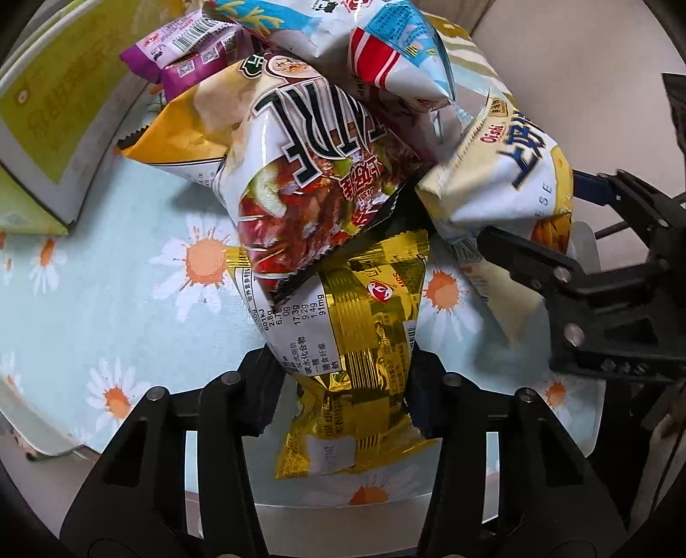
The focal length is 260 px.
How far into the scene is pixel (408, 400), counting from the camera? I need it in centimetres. 8.3 centimetres
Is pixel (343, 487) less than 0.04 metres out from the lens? no
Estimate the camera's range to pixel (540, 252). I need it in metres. 0.065 metres
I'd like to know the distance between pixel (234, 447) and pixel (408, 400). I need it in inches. 2.4 inches
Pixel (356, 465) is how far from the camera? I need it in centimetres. 8.6 centimetres
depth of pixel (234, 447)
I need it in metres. 0.048 metres
